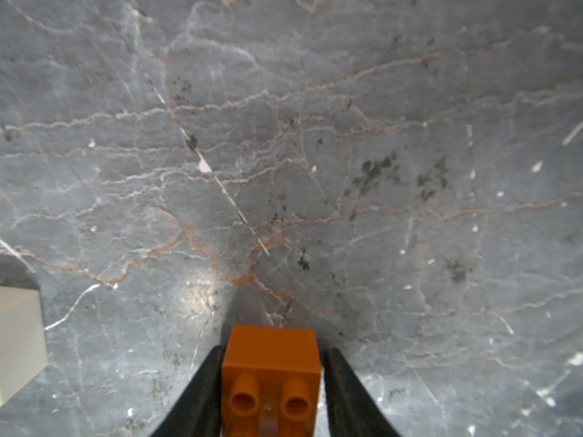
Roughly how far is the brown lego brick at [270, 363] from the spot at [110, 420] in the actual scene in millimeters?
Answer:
About 87 mm
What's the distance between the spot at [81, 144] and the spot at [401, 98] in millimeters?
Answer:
About 104 mm
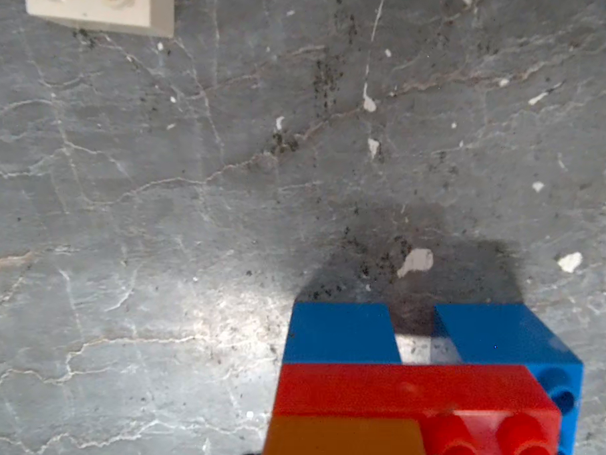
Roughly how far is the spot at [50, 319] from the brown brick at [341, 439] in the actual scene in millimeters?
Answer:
About 118 mm
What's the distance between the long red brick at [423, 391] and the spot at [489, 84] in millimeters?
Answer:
About 87 mm
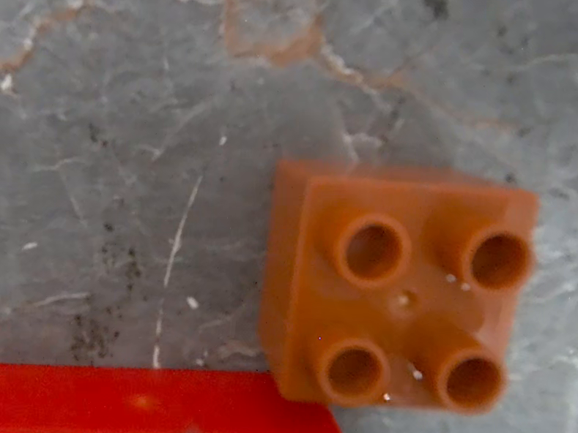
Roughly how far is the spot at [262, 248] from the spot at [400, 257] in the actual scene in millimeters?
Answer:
About 27 mm
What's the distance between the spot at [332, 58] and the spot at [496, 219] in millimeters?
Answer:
About 33 mm
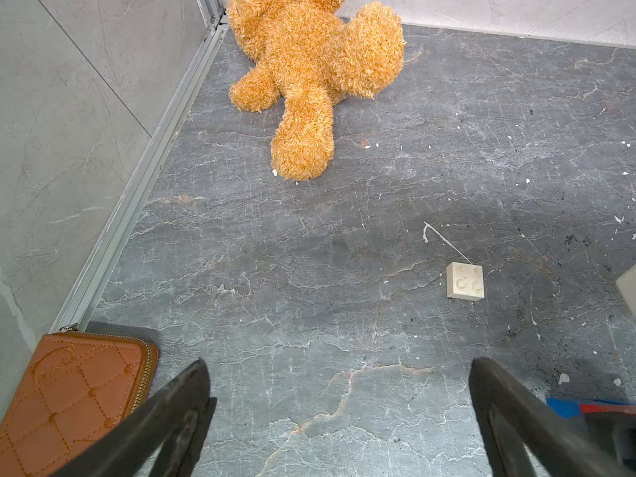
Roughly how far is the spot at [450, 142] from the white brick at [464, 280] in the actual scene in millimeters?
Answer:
About 191 mm
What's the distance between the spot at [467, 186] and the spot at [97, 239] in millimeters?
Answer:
About 495 mm
